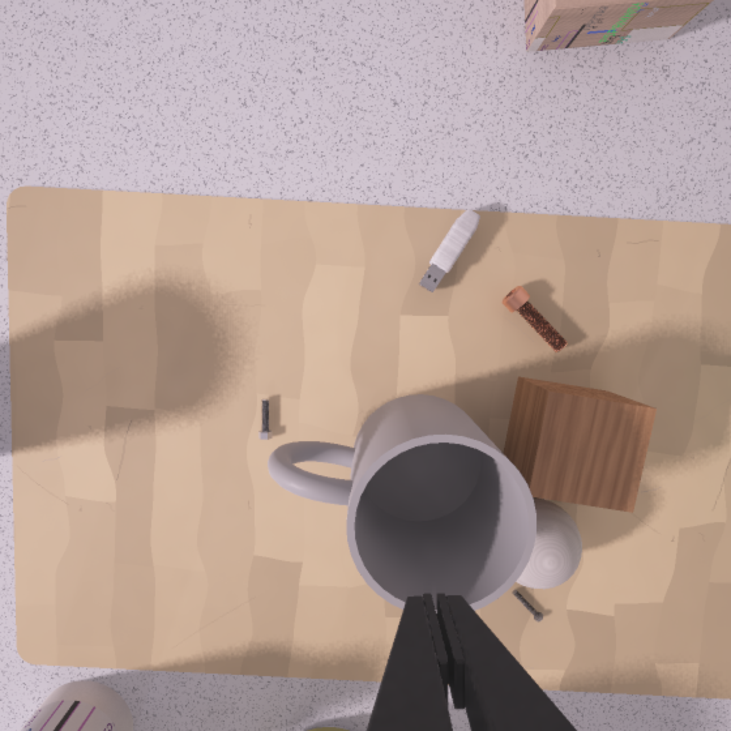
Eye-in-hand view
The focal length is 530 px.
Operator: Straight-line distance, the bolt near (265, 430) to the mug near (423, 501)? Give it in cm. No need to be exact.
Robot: 9
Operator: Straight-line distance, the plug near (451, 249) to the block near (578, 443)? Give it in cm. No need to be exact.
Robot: 11
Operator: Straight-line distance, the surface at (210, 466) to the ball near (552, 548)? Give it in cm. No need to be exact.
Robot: 17
